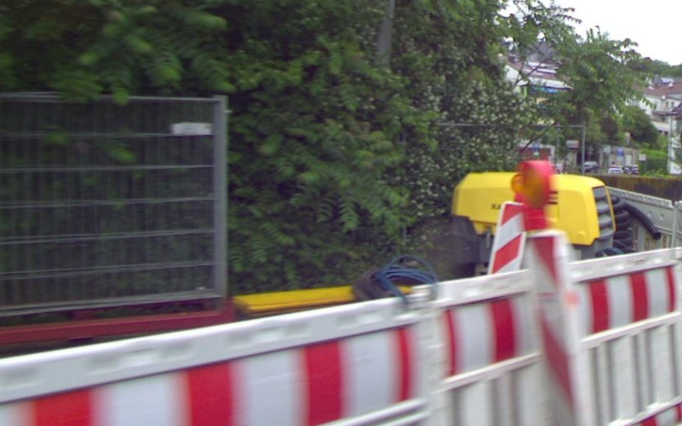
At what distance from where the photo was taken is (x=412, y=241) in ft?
33.8

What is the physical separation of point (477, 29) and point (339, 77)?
11.5 feet

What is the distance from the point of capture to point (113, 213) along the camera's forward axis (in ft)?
26.5

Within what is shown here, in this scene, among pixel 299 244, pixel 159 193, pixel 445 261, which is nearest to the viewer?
pixel 159 193

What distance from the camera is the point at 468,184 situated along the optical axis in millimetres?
9842

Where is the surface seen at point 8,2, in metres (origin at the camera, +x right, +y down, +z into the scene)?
(-3.15, -1.96, 8.25)

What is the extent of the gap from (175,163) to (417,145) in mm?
3608

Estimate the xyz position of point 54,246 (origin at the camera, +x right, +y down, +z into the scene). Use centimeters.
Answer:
(-282, 31, 867)

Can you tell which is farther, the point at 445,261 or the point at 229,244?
the point at 445,261

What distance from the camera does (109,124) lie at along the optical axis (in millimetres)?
7923

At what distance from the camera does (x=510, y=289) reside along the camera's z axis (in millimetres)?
9615

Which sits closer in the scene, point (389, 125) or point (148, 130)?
point (148, 130)

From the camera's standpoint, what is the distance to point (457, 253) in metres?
9.92

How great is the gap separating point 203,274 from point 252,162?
4.18 ft

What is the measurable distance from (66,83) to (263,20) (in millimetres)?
2398

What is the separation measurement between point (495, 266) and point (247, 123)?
3025 mm

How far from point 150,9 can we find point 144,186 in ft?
5.44

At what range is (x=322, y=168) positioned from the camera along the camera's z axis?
28.1 feet

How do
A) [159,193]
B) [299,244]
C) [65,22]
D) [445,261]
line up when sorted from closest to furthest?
[65,22] → [159,193] → [299,244] → [445,261]

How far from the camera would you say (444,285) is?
8314 mm

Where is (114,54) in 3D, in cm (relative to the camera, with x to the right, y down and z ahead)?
(-201, -139, 765)

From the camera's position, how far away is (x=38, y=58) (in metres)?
7.66

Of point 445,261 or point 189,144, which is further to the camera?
point 445,261
